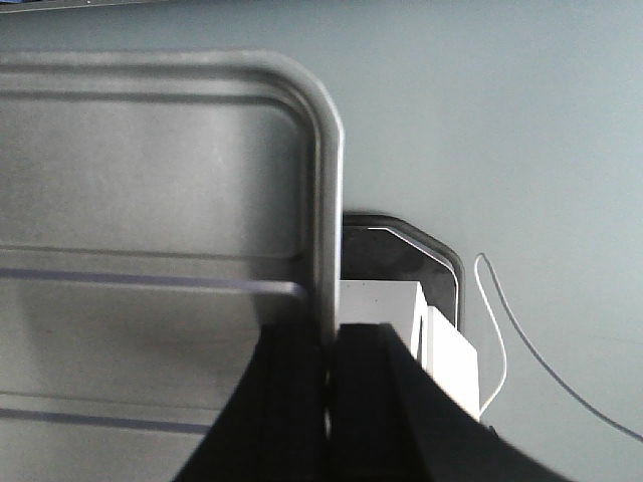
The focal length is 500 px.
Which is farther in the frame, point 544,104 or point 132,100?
point 544,104

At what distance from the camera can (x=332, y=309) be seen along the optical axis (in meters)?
0.116

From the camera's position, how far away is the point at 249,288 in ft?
0.431

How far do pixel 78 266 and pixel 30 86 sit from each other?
5.0 cm

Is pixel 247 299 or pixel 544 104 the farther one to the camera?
pixel 544 104

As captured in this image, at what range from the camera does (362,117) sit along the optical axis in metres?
1.034

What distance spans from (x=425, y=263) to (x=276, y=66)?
2.995 feet

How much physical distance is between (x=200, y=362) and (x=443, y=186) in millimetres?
868

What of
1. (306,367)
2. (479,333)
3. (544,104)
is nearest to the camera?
(306,367)

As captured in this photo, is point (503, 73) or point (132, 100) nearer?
point (132, 100)

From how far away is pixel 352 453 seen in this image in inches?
3.10

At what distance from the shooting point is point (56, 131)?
0.129 m

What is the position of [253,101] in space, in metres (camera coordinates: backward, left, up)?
(-0.115, 0.015, 0.028)

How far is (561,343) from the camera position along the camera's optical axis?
978 millimetres

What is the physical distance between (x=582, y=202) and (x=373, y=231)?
0.380 meters

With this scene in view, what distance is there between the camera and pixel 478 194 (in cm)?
93.3

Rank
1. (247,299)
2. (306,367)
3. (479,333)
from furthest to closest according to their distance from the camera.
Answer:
(479,333) → (247,299) → (306,367)

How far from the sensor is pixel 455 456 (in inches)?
2.69

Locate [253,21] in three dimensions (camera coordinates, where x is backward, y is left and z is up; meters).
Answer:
(-1.083, 0.145, 0.440)

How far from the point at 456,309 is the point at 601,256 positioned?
0.279 meters

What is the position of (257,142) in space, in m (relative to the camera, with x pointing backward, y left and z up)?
(-0.117, 0.015, 0.020)

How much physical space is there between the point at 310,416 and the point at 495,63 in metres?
0.942

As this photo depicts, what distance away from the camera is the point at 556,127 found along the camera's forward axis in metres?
0.887
